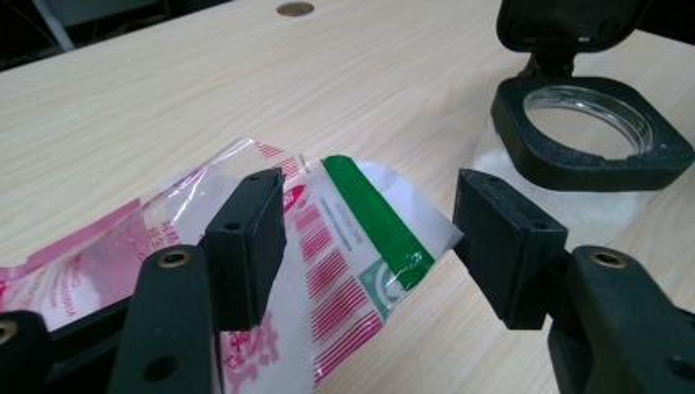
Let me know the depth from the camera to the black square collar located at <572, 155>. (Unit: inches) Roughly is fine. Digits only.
6
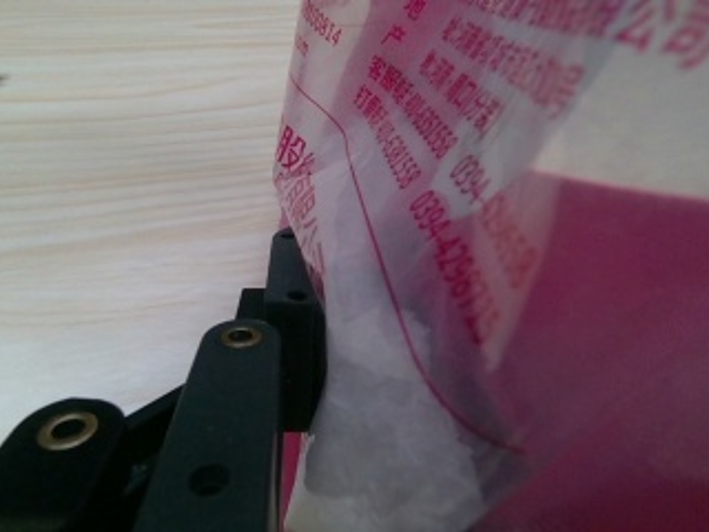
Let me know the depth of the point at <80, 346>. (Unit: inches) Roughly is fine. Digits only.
5
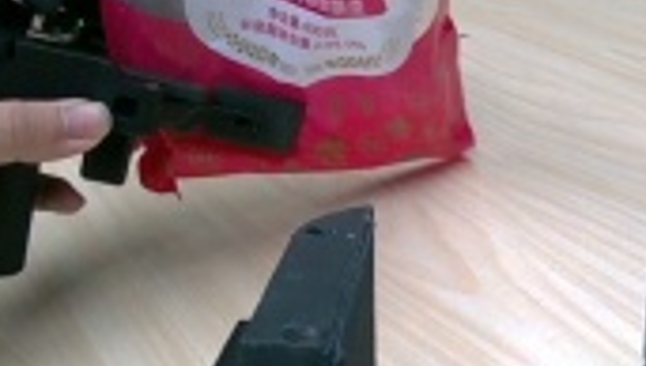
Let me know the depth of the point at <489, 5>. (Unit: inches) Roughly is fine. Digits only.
22
